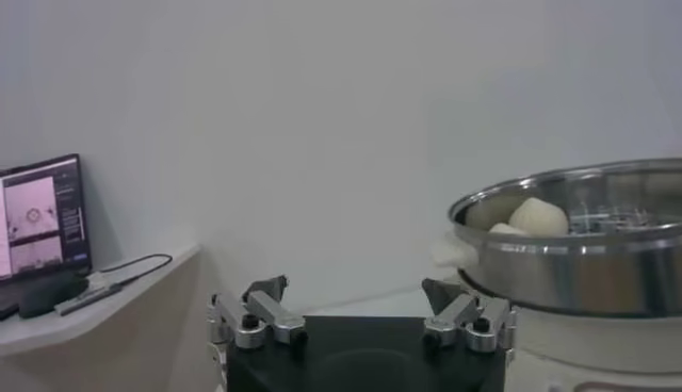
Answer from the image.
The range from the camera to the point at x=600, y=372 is 31.8 centimeters.
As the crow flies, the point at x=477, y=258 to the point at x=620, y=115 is 54.1 centimeters.
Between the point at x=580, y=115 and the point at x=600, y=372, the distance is 54.2 centimeters.
